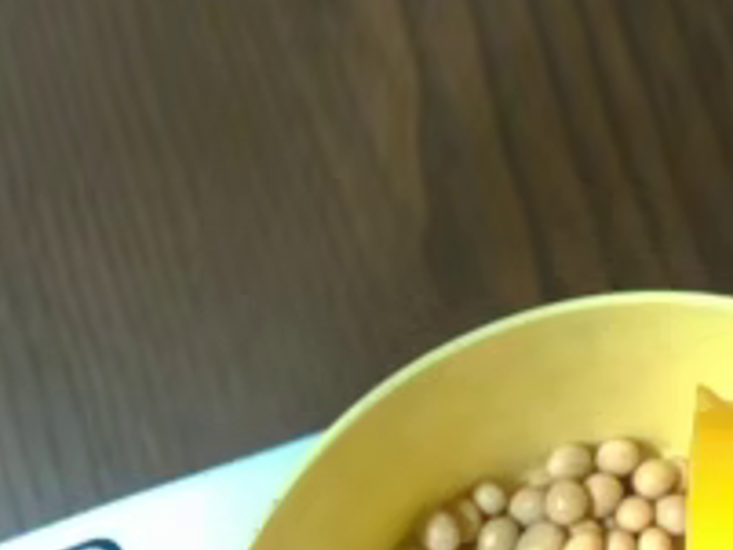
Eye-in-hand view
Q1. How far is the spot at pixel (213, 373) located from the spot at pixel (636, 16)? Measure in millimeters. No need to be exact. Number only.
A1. 124

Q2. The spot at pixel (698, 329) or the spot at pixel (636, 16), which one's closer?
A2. spot at pixel (698, 329)

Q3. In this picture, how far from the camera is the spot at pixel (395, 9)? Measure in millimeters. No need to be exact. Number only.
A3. 281

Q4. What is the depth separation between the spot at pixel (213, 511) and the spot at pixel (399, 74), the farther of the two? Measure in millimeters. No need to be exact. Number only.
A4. 55

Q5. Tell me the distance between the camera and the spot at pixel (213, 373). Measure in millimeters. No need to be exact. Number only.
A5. 253

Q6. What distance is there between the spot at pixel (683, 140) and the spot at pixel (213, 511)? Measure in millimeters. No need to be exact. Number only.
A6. 128

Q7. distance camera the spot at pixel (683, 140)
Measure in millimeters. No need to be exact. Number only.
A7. 260

